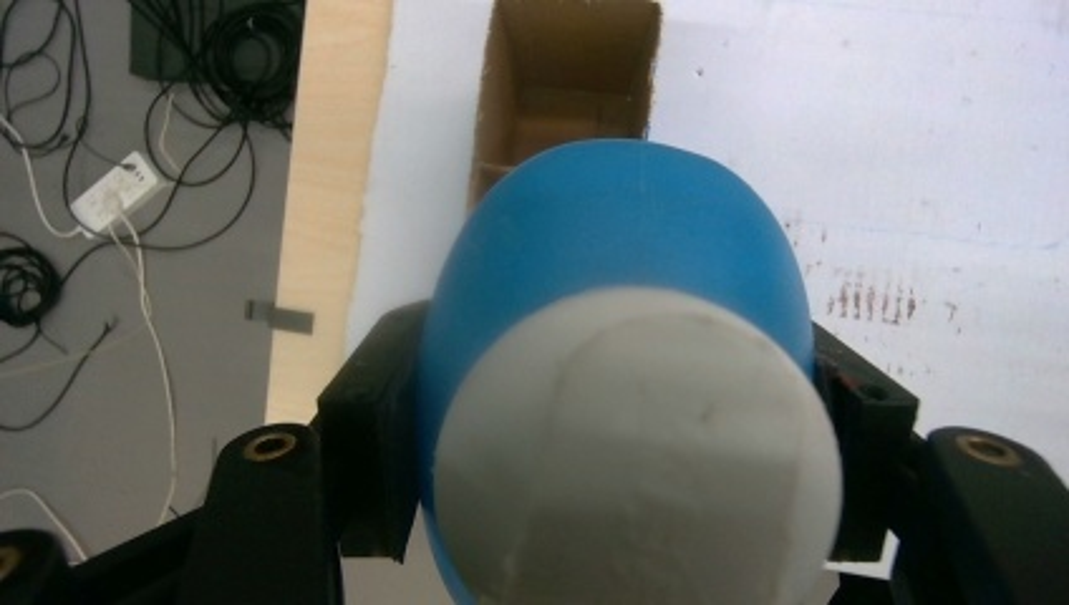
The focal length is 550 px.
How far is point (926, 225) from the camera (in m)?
0.457
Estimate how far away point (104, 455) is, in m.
1.275
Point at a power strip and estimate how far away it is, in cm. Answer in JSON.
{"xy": [114, 195], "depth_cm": 122.7}
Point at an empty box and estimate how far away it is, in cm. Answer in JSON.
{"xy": [571, 76], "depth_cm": 44.4}
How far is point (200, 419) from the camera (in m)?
1.248
